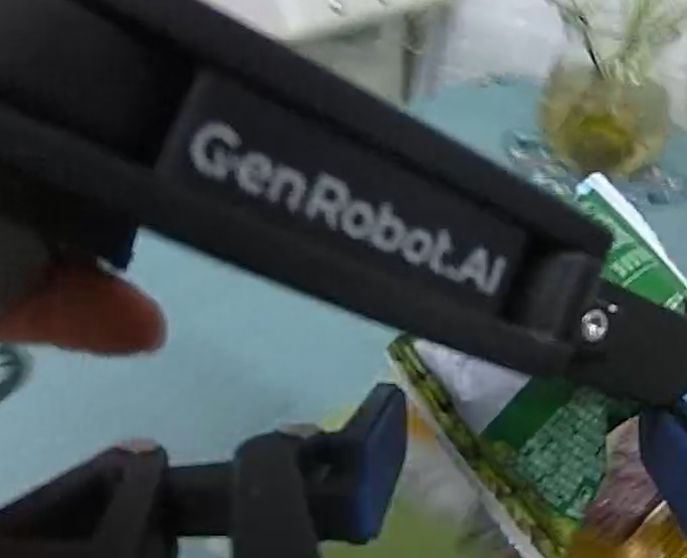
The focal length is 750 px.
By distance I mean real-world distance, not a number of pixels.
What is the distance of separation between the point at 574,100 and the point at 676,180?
0.106 meters

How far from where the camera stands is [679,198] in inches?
21.06

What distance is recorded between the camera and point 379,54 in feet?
2.594

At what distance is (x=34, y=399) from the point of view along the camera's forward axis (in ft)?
1.204

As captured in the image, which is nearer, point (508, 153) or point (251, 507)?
point (251, 507)

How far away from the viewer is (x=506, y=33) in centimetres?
73.9

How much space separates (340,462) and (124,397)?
0.291m

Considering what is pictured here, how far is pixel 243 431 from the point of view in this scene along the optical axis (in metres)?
0.352

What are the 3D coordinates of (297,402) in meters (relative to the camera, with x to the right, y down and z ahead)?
(-0.024, 0.061, 0.369)

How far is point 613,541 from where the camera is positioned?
0.207 meters

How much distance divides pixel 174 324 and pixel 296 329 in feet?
0.229

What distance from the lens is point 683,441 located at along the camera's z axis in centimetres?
10.8

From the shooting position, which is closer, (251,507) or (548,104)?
(251,507)

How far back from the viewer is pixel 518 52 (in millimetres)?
737

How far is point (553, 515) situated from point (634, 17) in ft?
1.556

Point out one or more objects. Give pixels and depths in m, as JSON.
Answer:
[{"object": "green snack packet", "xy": [545, 435], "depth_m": 0.137}]

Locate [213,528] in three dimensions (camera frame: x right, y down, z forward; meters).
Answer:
(-0.018, 0.033, 0.095)
